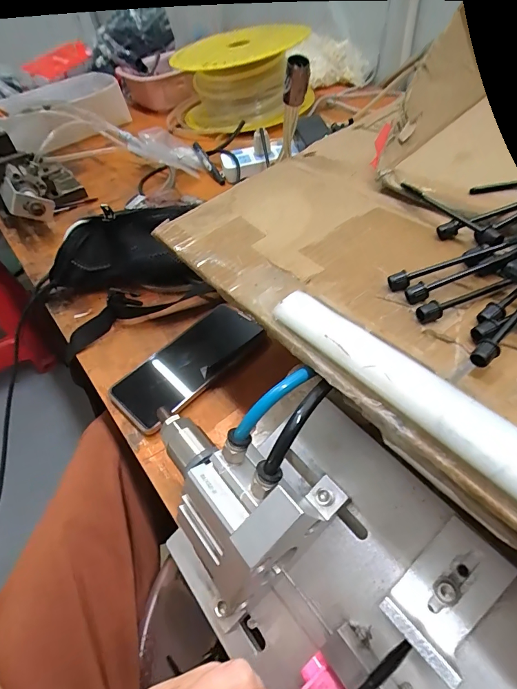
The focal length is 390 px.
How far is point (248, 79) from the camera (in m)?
0.756
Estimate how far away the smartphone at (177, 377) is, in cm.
41.0
